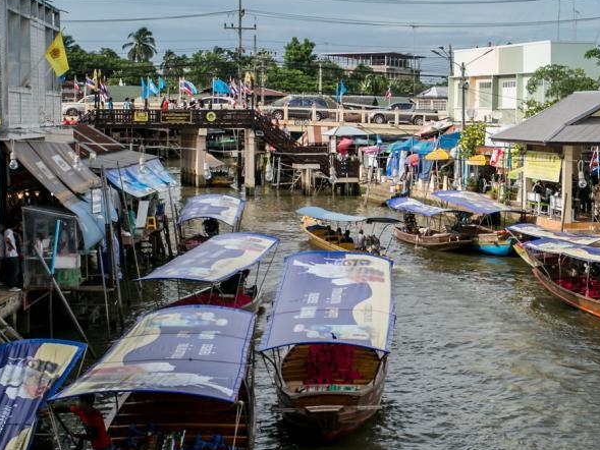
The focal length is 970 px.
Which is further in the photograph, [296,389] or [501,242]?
[501,242]

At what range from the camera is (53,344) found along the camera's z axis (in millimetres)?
14410

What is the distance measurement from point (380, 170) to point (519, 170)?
814 inches

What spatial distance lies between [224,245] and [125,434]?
10.2m

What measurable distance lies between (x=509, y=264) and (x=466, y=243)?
95.5 inches

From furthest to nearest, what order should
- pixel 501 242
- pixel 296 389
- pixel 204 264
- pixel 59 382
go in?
pixel 501 242, pixel 204 264, pixel 296 389, pixel 59 382

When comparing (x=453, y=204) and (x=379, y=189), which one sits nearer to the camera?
(x=453, y=204)

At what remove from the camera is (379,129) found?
69.9 metres

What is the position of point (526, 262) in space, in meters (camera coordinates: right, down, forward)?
(8.21, 1.35, 34.77)

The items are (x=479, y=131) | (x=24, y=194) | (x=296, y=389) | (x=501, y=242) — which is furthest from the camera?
(x=479, y=131)

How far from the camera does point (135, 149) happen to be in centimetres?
6573

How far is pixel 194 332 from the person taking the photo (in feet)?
49.9

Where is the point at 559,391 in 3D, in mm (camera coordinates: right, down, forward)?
(5550, 3562, 20382)

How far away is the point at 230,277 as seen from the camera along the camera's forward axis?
910 inches

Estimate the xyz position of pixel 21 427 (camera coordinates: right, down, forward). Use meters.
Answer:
(-3.54, 2.59, 12.71)

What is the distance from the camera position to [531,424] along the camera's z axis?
1841cm

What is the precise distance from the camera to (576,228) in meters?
35.6

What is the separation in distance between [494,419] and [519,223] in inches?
875

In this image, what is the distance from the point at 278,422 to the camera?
18.3 m

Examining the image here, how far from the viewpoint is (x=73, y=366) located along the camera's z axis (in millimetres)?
14319

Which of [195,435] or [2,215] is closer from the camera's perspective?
[195,435]

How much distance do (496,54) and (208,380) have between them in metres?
49.9

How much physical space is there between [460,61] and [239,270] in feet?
153
